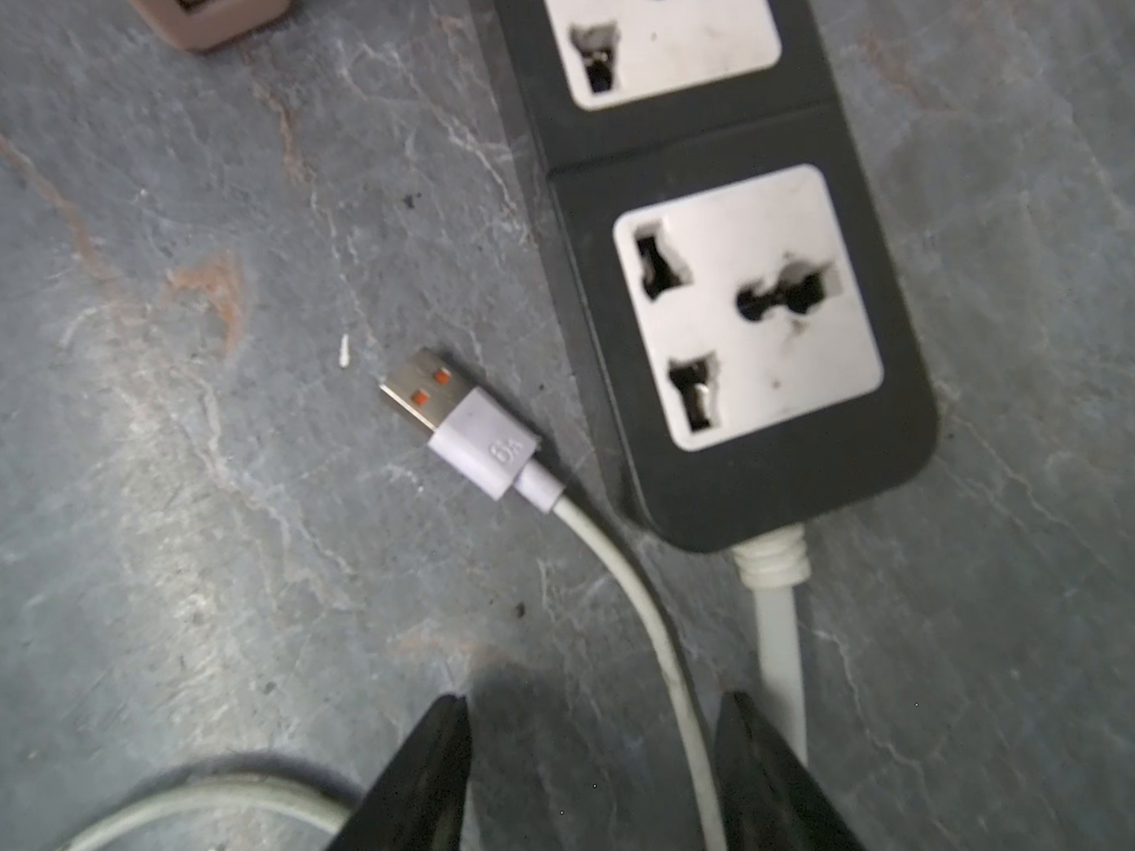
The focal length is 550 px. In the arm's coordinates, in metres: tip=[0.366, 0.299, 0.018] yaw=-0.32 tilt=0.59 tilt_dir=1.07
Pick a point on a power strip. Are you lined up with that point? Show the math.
Power strip: at (690, 141)
Where the gripper would land: (592, 700)
Gap right in the picture ≈ 0.010 m
Gap up in the picture ≈ 0.087 m
Picture right, in the arm's axes = (cos(yaw), sin(yaw)) = (cos(-0.32), sin(-0.32)) = (0.949, -0.315)
Picture up, in the arm's axes = (-sin(yaw), cos(yaw)) = (0.315, 0.949)
Move = gap right × picture right + gap up × picture up = 0.010 × (0.949, -0.315) + 0.087 × (0.315, 0.949) = (0.037, 0.079) m
New position = tip + move = (0.366, 0.299) + (0.037, 0.079) = (0.403, 0.378) m
Length of the move = √(0.037² + 0.079²) = 0.087 m
Lined up (within 0.02 m)? 0.087 ≥ 0.02, so no
